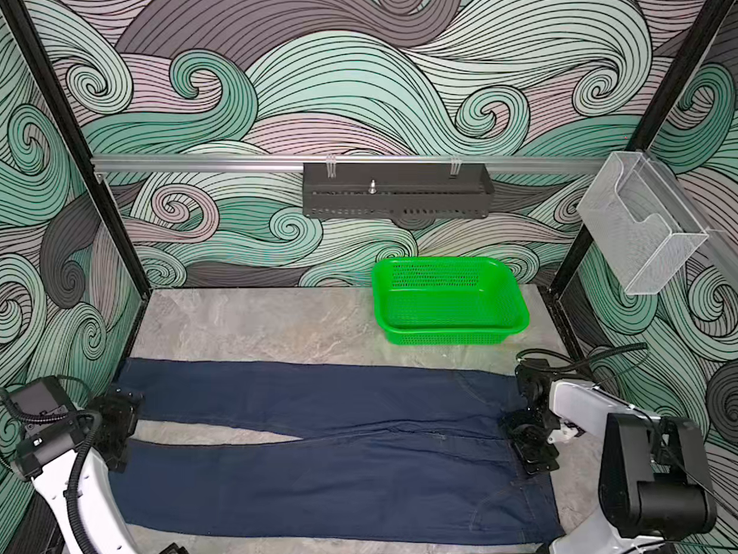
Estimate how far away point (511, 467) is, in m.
0.894
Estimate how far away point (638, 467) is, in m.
0.479
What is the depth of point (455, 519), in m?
0.826
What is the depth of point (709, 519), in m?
0.461
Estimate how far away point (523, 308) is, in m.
1.061
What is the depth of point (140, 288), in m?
1.260
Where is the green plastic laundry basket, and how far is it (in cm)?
(417, 301), 122.0 cm
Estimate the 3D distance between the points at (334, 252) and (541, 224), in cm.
55.3
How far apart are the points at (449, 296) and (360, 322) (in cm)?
27.5
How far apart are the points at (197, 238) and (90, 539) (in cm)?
87.3
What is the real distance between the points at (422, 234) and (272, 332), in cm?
48.4
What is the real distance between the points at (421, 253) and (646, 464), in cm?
82.3
